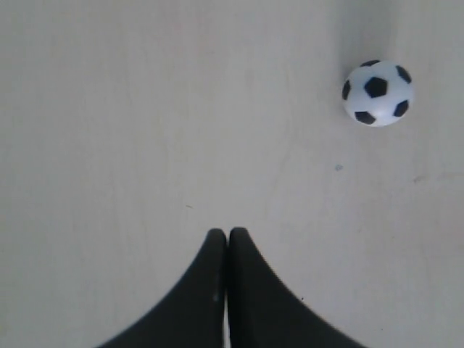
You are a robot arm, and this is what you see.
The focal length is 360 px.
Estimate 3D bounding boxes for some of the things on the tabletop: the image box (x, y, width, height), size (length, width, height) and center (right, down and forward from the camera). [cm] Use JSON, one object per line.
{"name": "black white soccer ball", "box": [342, 60, 72, 67], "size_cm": [3.3, 2.9, 3.5], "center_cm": [7.4, -4.3, 19.4]}

